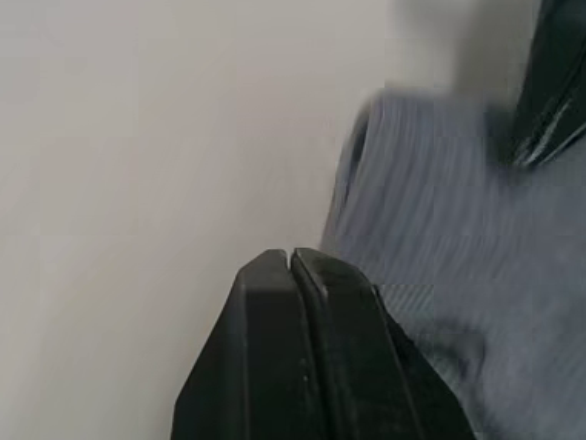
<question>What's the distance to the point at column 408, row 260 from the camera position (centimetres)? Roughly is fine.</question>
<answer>About 12 centimetres</answer>
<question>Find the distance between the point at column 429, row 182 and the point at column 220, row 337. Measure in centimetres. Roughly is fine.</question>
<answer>About 7 centimetres</answer>
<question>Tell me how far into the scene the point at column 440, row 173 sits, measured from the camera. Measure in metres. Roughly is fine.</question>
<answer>About 0.12 metres</answer>
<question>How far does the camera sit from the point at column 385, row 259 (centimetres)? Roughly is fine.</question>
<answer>About 12 centimetres</answer>
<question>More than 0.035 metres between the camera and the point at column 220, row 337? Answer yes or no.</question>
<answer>Yes</answer>
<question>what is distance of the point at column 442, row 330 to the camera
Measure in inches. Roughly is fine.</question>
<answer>About 4 inches</answer>
